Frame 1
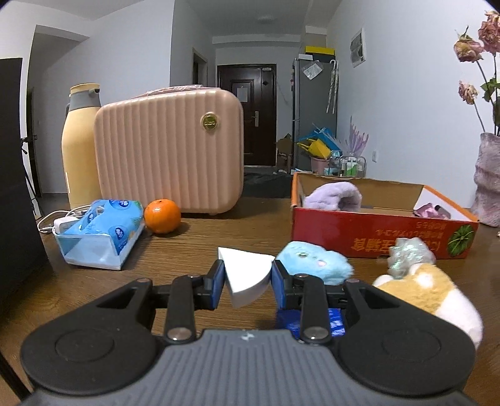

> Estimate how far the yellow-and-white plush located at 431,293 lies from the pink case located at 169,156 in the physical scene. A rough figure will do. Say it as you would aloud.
Four hundred twenty-six millimetres
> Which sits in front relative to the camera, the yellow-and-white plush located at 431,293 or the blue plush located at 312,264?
The yellow-and-white plush
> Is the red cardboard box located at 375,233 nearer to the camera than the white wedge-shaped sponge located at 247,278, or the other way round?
The white wedge-shaped sponge
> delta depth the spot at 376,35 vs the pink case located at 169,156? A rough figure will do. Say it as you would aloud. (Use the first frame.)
Eight hundred fifty millimetres
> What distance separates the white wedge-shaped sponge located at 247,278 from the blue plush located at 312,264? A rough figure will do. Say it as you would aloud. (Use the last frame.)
One hundred twenty-five millimetres
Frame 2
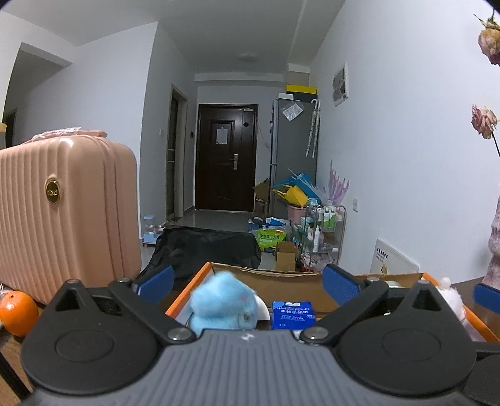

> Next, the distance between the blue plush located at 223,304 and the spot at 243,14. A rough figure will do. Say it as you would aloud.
Two thousand eight hundred seventy-one millimetres
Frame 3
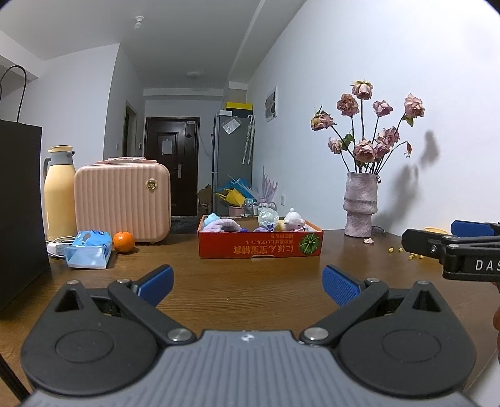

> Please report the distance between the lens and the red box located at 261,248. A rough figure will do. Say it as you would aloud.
Five hundred eighty-six millimetres
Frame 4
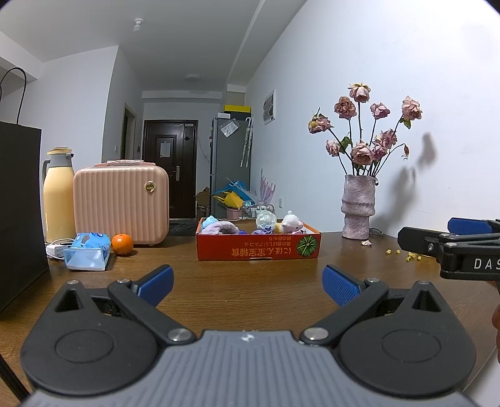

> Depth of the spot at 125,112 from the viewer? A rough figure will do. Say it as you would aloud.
Three thousand two hundred eighty-six millimetres
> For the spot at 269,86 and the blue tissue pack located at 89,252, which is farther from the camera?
The spot at 269,86
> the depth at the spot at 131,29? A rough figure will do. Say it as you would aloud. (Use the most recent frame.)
One thousand eight hundred eighty-four millimetres
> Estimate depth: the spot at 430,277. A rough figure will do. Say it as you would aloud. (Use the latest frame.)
Four hundred thirty-seven millimetres
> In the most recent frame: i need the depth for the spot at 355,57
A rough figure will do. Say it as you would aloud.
Nine hundred eighty-four millimetres
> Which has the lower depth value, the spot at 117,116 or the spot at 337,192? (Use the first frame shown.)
The spot at 337,192
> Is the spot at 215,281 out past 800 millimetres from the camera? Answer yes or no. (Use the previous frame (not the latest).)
No
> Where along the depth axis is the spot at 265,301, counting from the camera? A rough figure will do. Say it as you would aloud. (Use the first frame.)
Two hundred thirty-four millimetres
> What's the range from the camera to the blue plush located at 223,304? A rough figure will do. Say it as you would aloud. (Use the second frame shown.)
Two hundred twenty-three millimetres
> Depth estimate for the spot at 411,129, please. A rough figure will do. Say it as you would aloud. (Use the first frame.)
One thousand eighty-six millimetres
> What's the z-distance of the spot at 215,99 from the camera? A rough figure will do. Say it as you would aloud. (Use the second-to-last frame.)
Four thousand six hundred sixteen millimetres
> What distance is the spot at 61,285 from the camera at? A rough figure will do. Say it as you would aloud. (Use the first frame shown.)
Two hundred twenty-four millimetres
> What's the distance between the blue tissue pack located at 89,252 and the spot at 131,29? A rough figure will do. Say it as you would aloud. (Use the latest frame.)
Two thousand eight hundred forty-three millimetres
